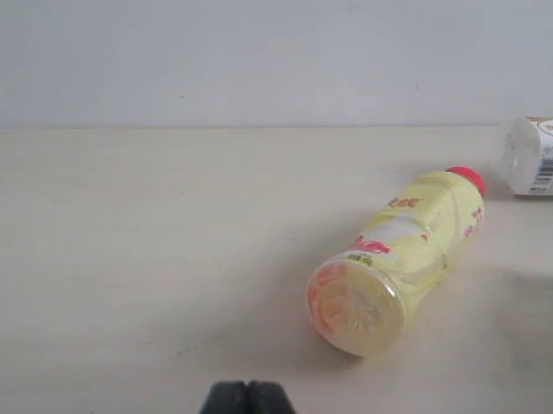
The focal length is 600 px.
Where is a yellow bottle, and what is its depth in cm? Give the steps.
Pixel: (366, 290)
Endpoints: (368, 223), (432, 287)
Size in pixels = √((432 − 368)² + (287 − 223)²) = 91 px
True size ≈ 5.4 cm
Depth = focal length × true size ÷ size in pixels = 600 × 5.4 ÷ 91 = 35.6 cm
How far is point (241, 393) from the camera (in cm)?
10.9
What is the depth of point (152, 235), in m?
0.483
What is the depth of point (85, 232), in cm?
48.4
